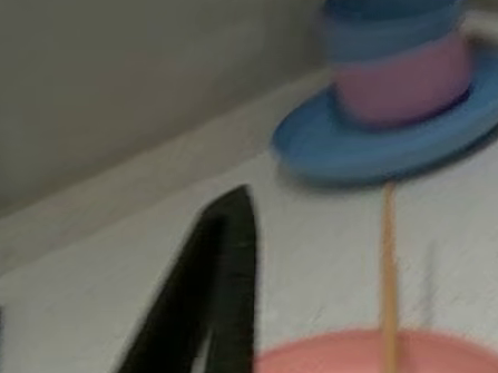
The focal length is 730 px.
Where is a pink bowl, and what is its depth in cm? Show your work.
Pixel: (398, 88)
Edges: (340, 101), (470, 67)
Span in the image = √((470 - 340)² + (101 - 67)²) = 134 px
True span ≈ 9.3 cm
Depth = focal length · true span / span in the image = 730 · 9.3 / 134 = 50.7 cm
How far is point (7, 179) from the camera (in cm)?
55.4
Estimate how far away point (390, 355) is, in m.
0.292
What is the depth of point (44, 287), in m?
0.520
